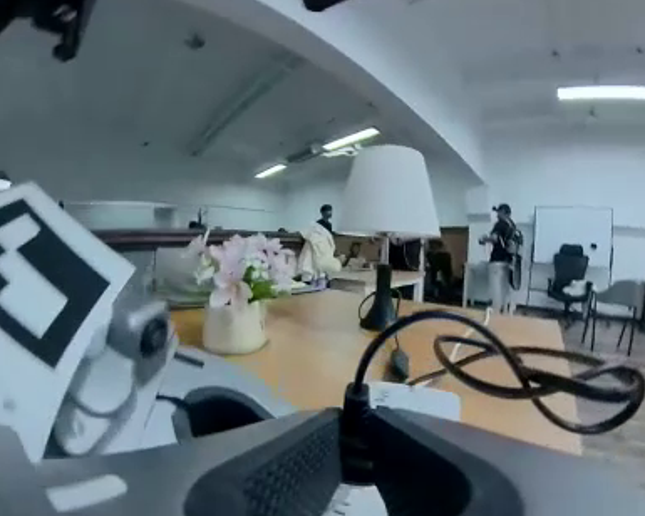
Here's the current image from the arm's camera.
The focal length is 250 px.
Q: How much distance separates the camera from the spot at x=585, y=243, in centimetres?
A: Around 246.6cm.
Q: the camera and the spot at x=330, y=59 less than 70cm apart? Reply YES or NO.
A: NO
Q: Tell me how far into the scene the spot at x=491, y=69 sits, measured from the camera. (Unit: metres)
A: Roughly 2.458m.
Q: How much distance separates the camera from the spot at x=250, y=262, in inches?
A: That's 14.8in.
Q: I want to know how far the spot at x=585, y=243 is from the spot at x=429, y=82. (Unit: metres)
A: roughly 3.031m
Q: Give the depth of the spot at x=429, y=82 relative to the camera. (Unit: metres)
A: Somewhere near 2.129m.
